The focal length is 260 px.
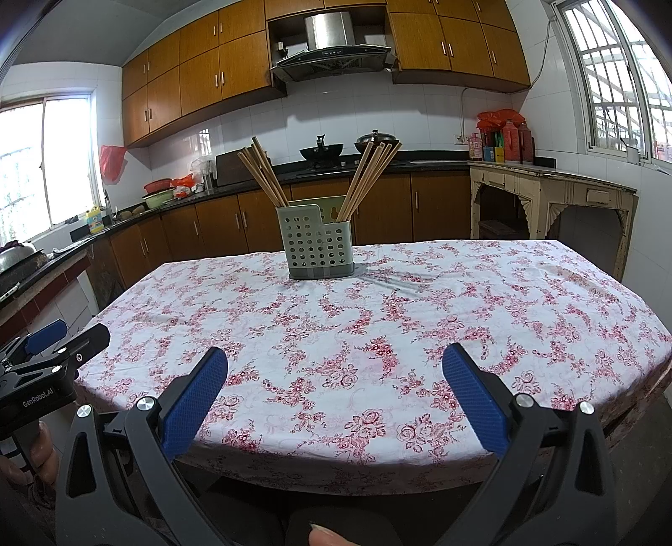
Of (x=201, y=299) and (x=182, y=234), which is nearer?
(x=201, y=299)

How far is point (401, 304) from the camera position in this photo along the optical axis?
38.0 cm

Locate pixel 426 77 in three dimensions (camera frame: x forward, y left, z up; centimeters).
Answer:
(146.1, -69.0, 148.4)

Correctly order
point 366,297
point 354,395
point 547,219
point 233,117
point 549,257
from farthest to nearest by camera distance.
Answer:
point 233,117 → point 547,219 → point 549,257 → point 366,297 → point 354,395

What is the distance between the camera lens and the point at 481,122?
163.8 cm

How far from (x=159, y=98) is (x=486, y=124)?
2779mm

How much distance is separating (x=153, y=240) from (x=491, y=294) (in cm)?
211.3

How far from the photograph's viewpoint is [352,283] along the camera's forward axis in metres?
0.464

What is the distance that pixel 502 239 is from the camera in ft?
3.678

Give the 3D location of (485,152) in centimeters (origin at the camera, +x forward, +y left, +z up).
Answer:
(167.4, -120.8, 97.3)

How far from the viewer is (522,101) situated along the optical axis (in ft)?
4.541

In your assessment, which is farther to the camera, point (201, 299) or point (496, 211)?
point (496, 211)

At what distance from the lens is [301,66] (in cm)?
141.9

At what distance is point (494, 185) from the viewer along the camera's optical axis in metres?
1.074

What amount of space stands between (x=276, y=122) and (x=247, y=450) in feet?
7.444

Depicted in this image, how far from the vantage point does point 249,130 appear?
1932 millimetres

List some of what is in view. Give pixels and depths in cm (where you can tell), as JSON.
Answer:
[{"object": "floral tablecloth", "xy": [377, 318], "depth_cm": 35.7}, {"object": "pale green perforated utensil holder", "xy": [318, 246], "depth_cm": 46.8}, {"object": "worn cream side table", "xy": [554, 197]}]

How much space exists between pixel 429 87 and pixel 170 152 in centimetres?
250.2
